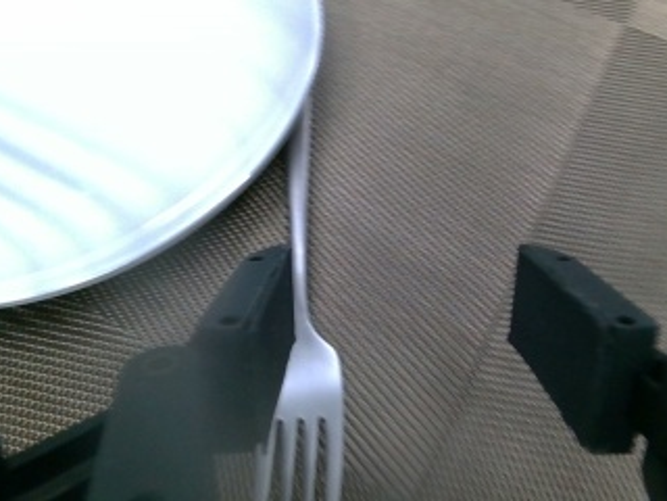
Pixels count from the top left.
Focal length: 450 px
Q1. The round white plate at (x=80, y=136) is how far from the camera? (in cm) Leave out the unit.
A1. 16.3

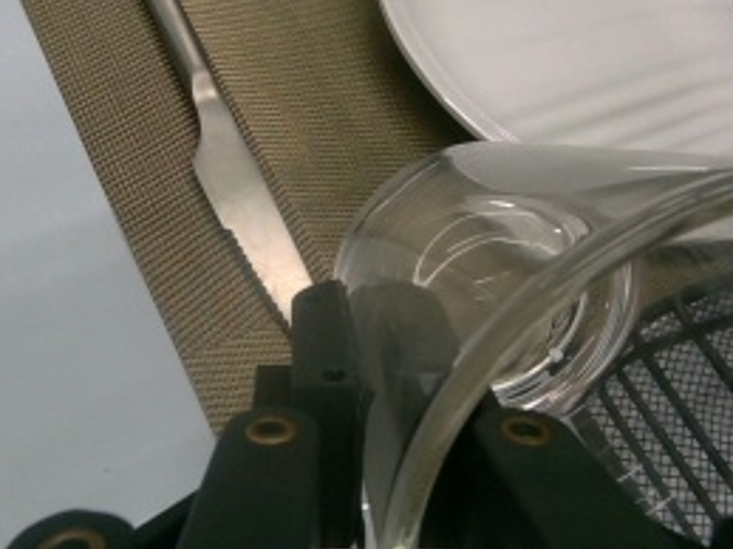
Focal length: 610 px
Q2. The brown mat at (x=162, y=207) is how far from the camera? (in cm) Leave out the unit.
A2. 18.7

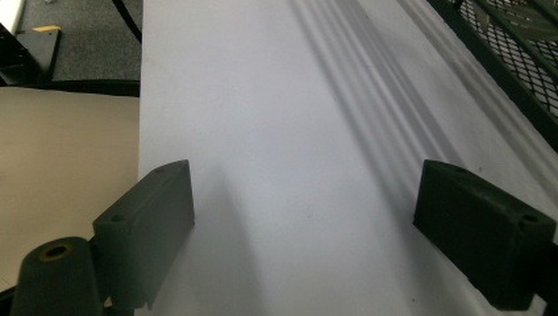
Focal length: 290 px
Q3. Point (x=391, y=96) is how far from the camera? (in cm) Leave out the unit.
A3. 12.8

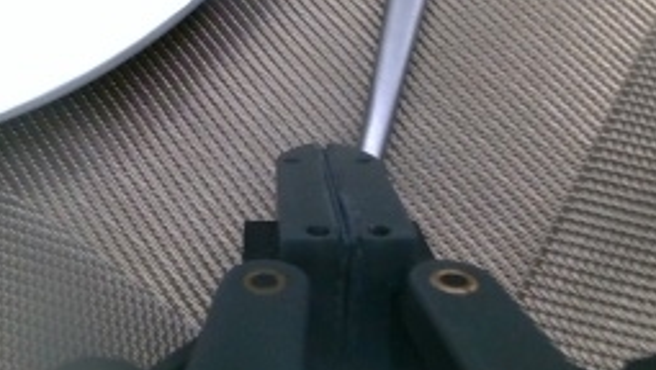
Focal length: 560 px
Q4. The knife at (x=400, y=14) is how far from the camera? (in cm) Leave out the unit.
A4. 13.0

